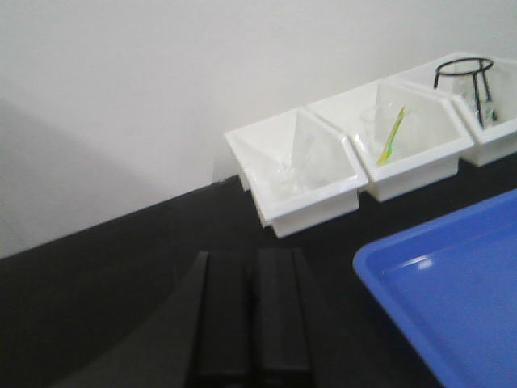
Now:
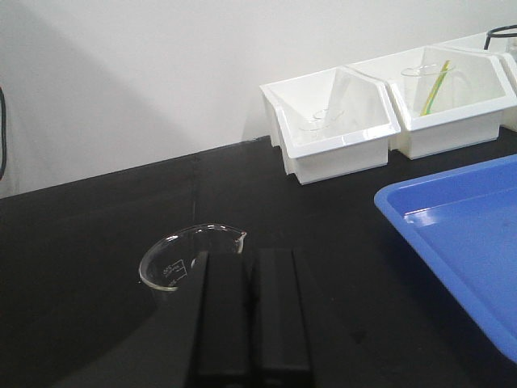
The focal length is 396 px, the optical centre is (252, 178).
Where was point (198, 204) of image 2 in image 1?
[178, 268]
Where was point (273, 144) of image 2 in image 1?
[244, 188]
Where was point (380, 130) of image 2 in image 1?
[348, 183]
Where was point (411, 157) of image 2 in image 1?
[380, 200]
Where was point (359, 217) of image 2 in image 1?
[338, 277]
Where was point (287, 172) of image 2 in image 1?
[263, 224]
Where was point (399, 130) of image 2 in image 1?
[366, 181]
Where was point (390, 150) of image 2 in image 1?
[360, 194]
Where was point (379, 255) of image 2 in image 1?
[363, 325]
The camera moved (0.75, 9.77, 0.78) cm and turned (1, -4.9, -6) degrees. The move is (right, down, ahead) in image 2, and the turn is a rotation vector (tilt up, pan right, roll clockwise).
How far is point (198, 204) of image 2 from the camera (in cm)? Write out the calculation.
Match in image 1: (178, 268)
Lens distortion: small
Corrected for the turn = (178, 268) rotated by (-1, 4.9, 6) degrees = (203, 268)
Parallax in y = 268 − 204 = 64 px
Pixels from centre = 268 − 178 = 90 px
Depth = (focal length × move down − pixels from centre × move ahead) / parallax = (396 × 9.77 − 90 × 0.78) / 64 = (3868.92 − 70.2) / 64 = 3798.72 / 64 = 59.4 cm
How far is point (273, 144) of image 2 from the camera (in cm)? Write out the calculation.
Match in image 1: (244, 188)
Lens distortion: small
Corrected for the turn = (244, 188) rotated by (-1, 4.9, 6) degrees = (276, 196)
Parallax in y = 196 − 144 = 52 px
Pixels from centre = 196 − 178 = 18 px
Depth = (focal length × move down − pixels from centre × move ahead) / parallax = (396 × 9.77 − 18 × 0.78) / 52 = (3868.92 − 14.04) / 52 = 3854.88 / 52 = 74.1 cm
